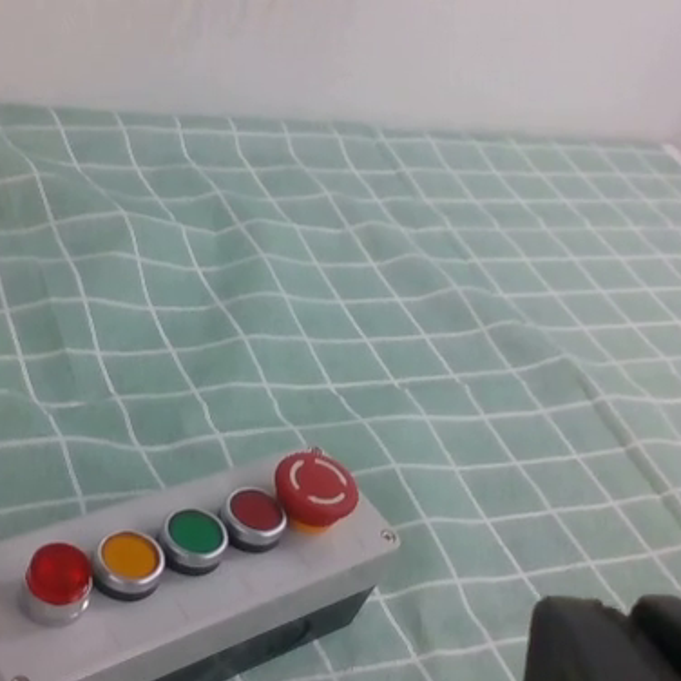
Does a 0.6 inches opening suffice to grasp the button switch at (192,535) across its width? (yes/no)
no

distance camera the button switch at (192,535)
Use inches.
around 17.9 inches

